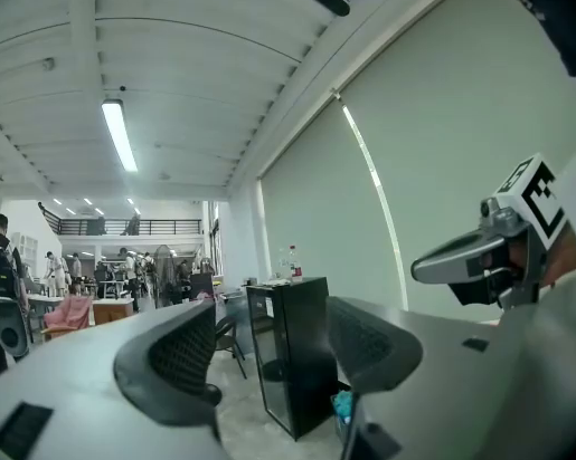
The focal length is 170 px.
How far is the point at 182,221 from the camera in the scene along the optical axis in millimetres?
4832

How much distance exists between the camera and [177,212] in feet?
16.146

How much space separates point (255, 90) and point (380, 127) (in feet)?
4.342

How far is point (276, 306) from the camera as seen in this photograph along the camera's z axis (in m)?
0.842

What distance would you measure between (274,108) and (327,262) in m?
1.805

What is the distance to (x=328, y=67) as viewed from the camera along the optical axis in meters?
1.123

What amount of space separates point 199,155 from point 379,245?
2622 millimetres

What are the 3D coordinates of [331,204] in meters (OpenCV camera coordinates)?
(0.394, -0.223, 1.499)

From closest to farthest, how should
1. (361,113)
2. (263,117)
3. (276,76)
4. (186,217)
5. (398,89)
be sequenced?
(398,89) → (361,113) → (276,76) → (263,117) → (186,217)

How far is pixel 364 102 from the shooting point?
109.6 centimetres

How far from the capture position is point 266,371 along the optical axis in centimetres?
95.1

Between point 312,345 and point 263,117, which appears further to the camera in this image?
point 263,117

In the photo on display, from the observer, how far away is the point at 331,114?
4.555ft

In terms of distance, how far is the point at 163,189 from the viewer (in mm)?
2724

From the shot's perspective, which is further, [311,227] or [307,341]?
[311,227]

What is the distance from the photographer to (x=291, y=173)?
1.977 m

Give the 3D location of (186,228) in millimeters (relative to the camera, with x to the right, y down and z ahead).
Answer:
(-3239, -17, 4859)

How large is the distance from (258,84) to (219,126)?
75.6cm

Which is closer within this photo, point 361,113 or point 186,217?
point 361,113

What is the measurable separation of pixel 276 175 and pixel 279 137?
1.713 ft

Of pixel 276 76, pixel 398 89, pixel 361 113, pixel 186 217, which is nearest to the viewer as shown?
pixel 398 89

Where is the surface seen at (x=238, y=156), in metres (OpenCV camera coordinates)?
(-0.797, -1.201, 2.541)

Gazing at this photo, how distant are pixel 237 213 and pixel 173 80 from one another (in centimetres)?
230.6
